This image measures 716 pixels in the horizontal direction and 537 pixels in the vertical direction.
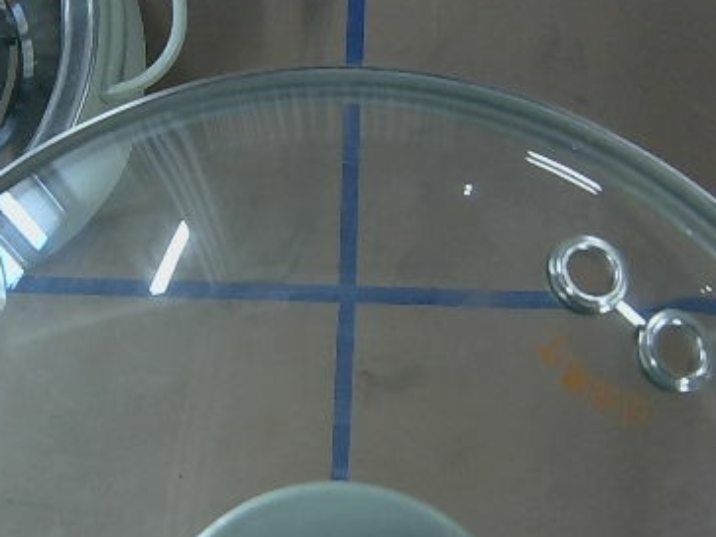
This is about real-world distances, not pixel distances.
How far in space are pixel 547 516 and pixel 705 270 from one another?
351 mm

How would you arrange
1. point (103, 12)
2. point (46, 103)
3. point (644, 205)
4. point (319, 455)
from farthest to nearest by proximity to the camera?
point (319, 455) > point (46, 103) > point (103, 12) > point (644, 205)

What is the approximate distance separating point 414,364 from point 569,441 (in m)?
0.10

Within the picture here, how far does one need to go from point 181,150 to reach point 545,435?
36.4 centimetres

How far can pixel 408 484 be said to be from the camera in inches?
20.33

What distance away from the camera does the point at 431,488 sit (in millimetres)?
518

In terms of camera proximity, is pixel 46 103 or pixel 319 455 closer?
pixel 46 103

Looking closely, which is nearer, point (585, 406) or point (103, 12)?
point (103, 12)

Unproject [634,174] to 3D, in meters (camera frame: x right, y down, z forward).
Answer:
(0.059, -0.020, 0.201)

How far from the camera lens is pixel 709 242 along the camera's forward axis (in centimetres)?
19.9

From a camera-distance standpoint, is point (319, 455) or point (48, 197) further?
point (319, 455)

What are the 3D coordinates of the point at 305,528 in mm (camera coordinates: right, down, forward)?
(-9, 44, 154)

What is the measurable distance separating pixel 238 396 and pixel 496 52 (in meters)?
0.24

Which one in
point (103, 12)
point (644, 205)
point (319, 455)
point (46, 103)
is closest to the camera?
point (644, 205)

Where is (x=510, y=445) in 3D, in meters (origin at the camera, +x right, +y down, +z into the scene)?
(0.086, 0.100, 0.523)

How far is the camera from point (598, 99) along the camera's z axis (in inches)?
20.97

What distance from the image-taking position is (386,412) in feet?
1.68

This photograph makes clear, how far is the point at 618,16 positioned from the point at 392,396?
250 mm

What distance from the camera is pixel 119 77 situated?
1.330ft

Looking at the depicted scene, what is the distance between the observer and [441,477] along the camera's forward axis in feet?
1.70

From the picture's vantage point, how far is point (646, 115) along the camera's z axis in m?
0.54

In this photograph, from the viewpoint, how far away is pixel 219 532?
0.506 feet
